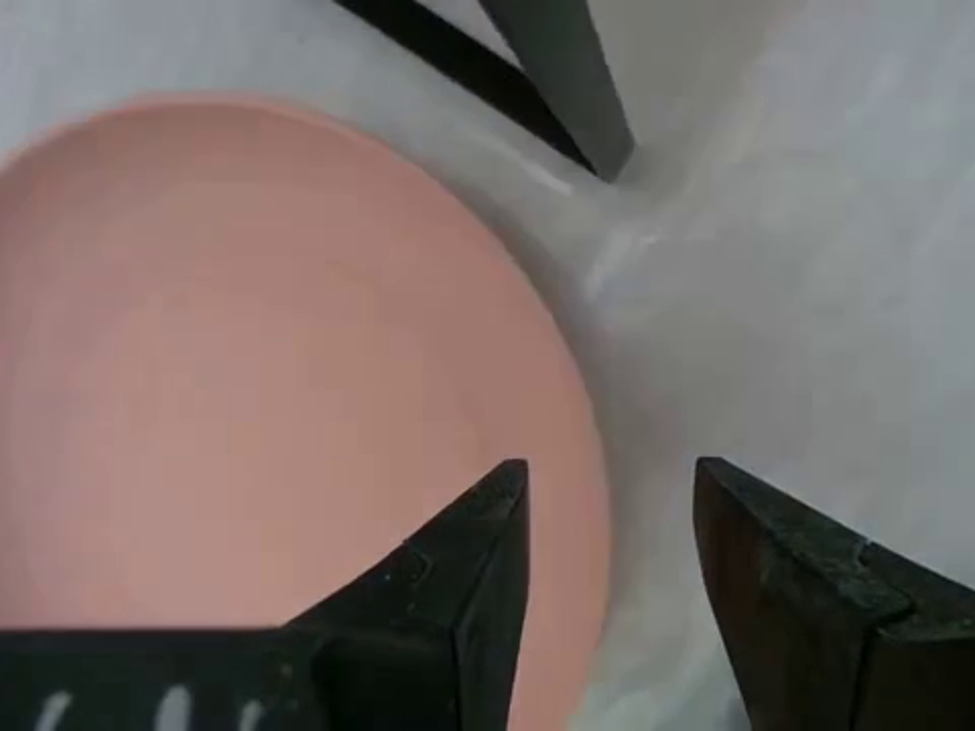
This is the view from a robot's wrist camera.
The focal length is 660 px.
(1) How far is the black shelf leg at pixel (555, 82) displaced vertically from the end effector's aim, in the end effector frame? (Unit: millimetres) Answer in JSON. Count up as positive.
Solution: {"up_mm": 64}
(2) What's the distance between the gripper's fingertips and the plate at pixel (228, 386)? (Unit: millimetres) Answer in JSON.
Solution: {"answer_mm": 144}
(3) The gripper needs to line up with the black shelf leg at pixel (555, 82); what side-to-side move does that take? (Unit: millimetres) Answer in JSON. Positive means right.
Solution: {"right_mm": -11}
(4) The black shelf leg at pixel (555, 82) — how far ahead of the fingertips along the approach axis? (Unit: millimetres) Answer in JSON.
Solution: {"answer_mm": 35}
